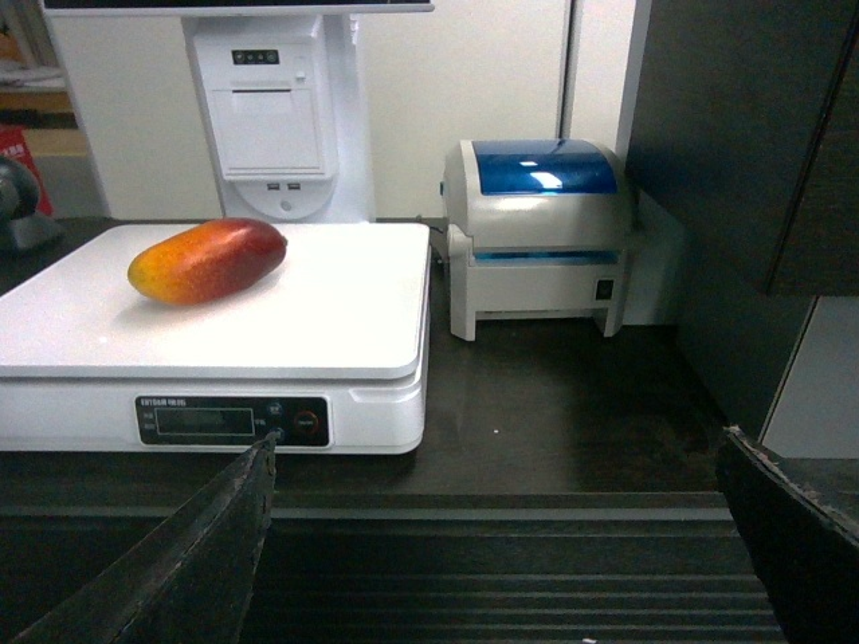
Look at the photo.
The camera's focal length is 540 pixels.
> Tell me how wide the mango is.
~5.7 centimeters
> Which is at a greater distance from the camera, the mango or the scale seen at (329, 376)?
the mango
> So how far is the scale seen at (329, 376) from the mango seen at (219, 258)?
~13.8 centimeters
